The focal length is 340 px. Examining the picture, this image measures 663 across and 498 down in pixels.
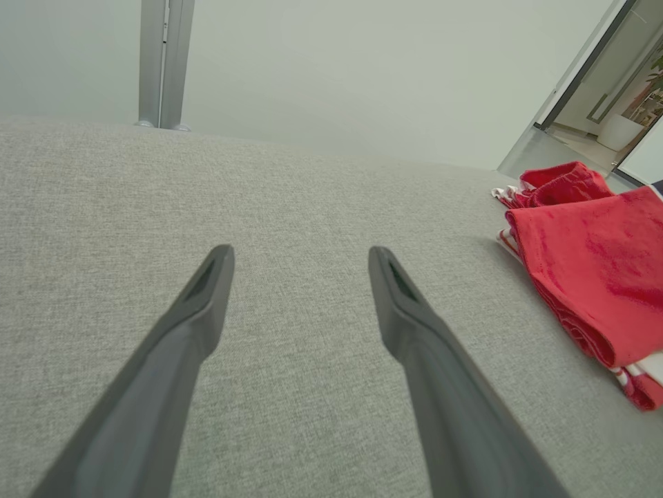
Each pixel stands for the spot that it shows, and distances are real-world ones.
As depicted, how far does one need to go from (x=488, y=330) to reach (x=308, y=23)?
58.2 cm

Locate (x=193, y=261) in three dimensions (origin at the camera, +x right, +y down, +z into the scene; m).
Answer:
(-0.080, 0.007, 0.188)

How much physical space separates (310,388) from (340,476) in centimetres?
3.7

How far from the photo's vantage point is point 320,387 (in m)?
0.16

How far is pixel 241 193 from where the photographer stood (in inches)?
10.14

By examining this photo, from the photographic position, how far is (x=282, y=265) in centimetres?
21.2

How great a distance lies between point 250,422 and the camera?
13.9 centimetres

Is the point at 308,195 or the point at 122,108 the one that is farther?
the point at 122,108

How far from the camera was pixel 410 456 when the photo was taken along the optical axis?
0.522 feet

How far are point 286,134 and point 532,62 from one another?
2.180 ft

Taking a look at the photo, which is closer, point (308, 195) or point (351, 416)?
point (351, 416)

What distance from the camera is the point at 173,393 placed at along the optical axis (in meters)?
0.06

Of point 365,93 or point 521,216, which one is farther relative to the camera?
point 365,93

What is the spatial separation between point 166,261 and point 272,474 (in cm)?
11.8

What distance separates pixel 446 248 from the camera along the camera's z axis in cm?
30.5

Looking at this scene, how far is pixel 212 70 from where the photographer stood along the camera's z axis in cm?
55.6

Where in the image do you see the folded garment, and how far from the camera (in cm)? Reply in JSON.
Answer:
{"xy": [628, 276], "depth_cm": 30.3}

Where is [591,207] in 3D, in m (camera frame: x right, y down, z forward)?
(0.240, -0.039, 0.331)
